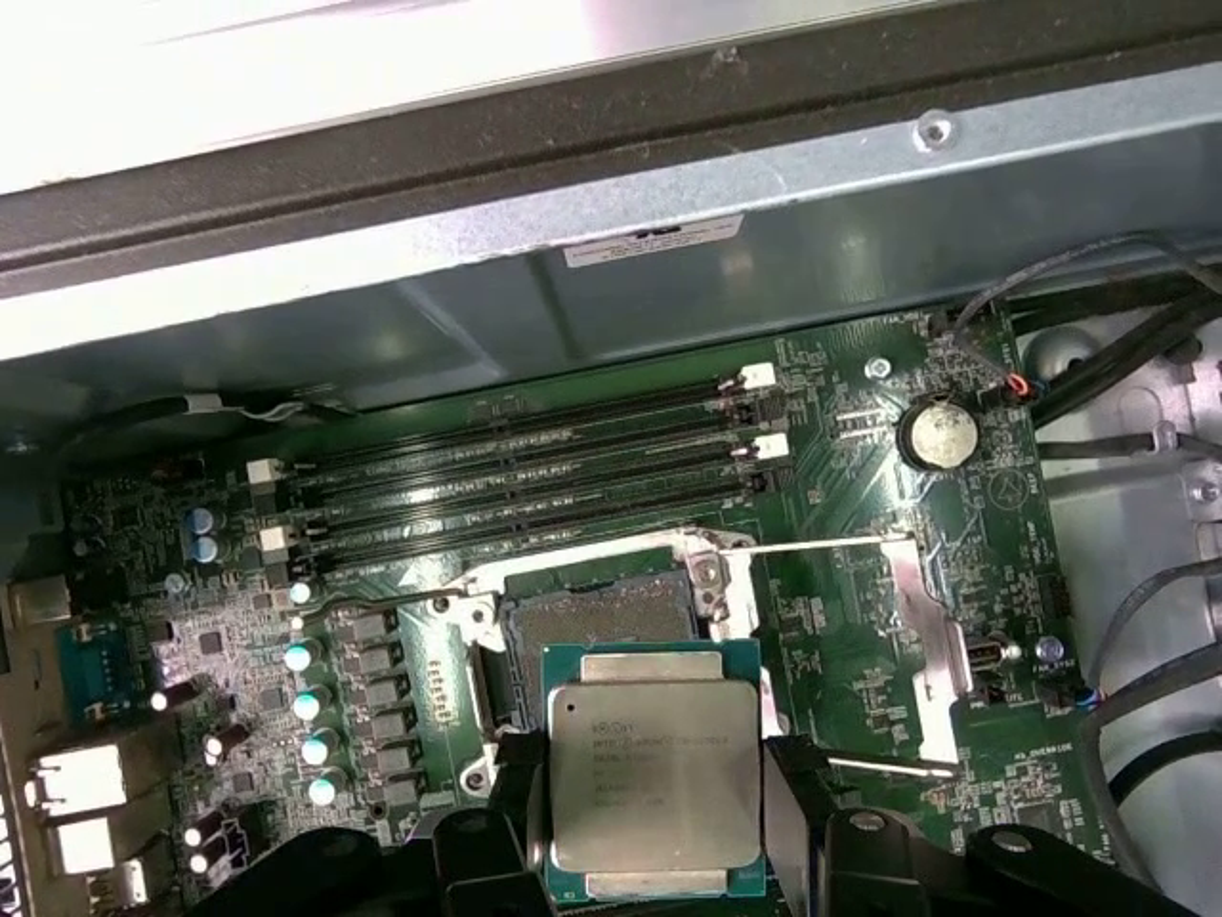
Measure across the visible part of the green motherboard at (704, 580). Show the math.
Physical span ≈ 29.7 cm
Endpoints: (72, 573), (1063, 585)
Span in pixels = √((1063 - 72)² + (585 - 573)²) = 991 px
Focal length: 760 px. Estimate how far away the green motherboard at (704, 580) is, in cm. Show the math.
Distance from the camera = focal length × physical span / span in pixels = 760 × 29.7 / 991 = 22.8 cm
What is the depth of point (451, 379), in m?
0.212
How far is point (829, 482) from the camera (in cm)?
23.3
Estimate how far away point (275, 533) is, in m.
0.220
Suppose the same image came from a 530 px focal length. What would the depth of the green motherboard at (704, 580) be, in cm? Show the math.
Distance from the camera = focal length × physical span / span in pixels = 530 × 29.7 / 991 = 15.9 cm
